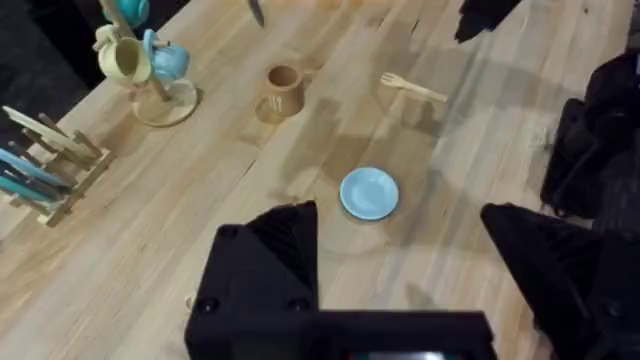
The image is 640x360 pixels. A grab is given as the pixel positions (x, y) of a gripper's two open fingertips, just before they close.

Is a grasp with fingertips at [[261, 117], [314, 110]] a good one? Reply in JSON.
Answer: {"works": false, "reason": "misses"}

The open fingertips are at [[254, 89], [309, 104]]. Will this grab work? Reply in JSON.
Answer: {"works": true}

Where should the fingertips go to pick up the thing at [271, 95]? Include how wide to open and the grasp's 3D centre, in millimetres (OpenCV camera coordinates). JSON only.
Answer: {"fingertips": [[259, 93], [310, 87]], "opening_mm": 80, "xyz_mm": [-50, -144, 562]}

